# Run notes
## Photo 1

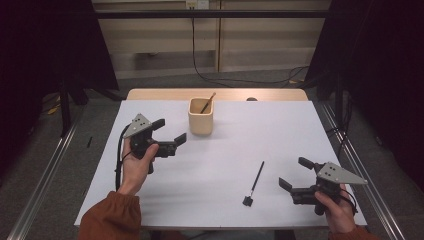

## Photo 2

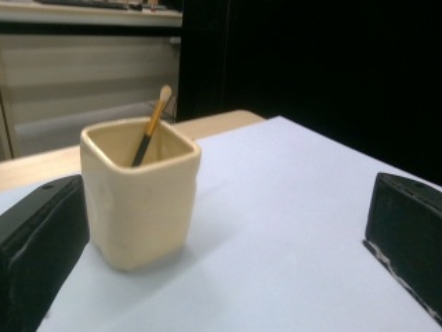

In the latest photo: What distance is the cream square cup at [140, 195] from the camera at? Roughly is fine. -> around 21 cm
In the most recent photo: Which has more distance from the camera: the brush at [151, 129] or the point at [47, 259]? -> the brush at [151, 129]
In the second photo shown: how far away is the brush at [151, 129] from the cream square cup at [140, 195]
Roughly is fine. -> around 8 cm
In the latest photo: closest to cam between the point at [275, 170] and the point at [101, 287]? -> the point at [101, 287]
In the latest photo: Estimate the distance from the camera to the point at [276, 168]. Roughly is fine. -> around 47 cm
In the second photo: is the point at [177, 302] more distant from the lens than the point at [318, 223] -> nope
